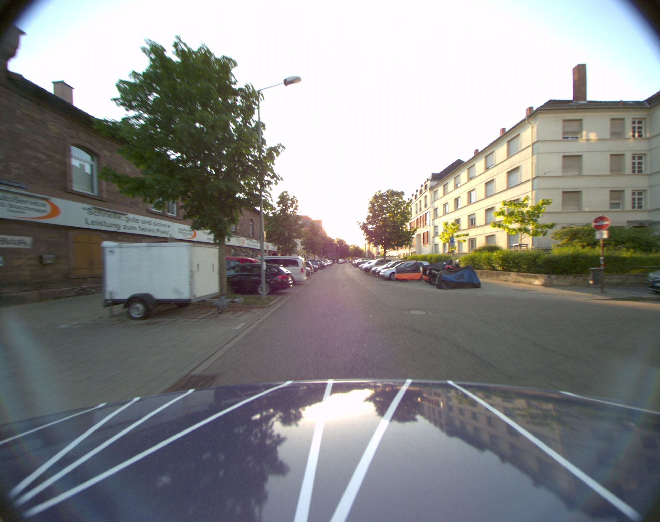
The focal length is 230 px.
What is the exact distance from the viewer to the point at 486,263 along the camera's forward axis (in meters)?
15.8

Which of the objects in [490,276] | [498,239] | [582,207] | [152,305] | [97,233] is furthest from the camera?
[498,239]

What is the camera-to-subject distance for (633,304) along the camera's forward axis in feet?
26.8

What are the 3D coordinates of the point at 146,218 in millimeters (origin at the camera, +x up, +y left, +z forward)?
(2522, 10439, 13101)

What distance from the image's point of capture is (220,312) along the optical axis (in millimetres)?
6736

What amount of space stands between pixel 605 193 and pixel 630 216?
9.33 ft

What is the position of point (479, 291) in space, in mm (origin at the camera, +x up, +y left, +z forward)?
(-1400, -7357, 11523)

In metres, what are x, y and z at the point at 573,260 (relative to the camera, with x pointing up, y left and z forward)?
(0.14, -11.64, 11.16)

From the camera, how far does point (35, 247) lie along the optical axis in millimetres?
8416

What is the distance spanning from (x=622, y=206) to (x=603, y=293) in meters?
17.7

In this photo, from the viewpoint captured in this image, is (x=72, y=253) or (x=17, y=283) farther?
(x=72, y=253)

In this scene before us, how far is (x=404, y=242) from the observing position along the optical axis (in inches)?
929

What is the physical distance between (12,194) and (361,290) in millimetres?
13780

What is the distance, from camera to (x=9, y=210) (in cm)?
766

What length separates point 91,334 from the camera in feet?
17.9

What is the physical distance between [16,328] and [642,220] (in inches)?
1465

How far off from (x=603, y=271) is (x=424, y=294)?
6.89 meters

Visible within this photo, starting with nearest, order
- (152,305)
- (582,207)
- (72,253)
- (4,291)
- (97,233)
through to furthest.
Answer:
1. (152,305)
2. (4,291)
3. (72,253)
4. (97,233)
5. (582,207)

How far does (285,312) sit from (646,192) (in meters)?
31.4

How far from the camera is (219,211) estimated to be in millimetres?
8654

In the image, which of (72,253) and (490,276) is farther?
(490,276)

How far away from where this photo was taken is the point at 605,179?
19.6m

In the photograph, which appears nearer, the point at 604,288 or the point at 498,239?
the point at 604,288
